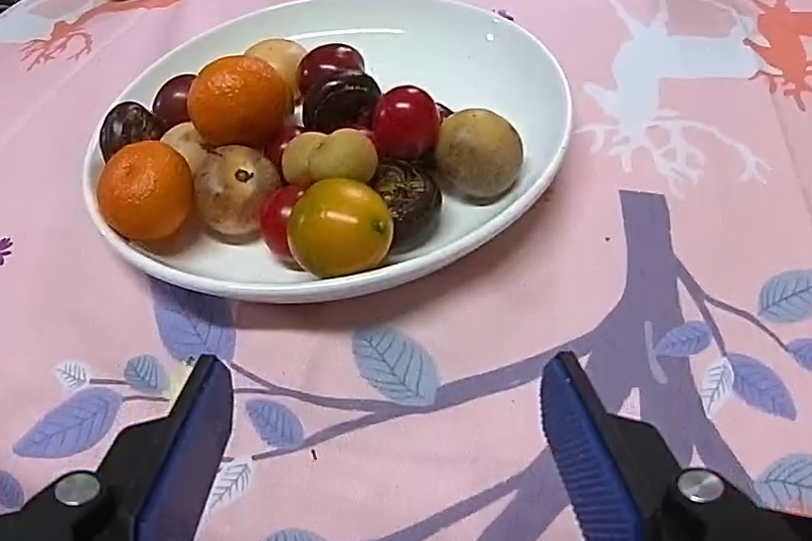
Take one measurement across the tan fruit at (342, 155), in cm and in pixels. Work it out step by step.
Real span ≈ 2.7 cm
Edges: (310, 155), (377, 155)
Apparent span = 377 - 310 = 67 px
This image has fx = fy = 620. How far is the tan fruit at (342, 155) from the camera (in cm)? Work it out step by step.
Depth = focal length * real span / apparent span = 620 * 2.7 / 67 = 25.0 cm
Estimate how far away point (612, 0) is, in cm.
43.7
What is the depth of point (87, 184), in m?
0.28
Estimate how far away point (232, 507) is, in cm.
19.4
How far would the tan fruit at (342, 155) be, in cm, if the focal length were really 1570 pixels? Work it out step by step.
Depth = focal length * real span / apparent span = 1570 * 2.7 / 67 = 63.3 cm
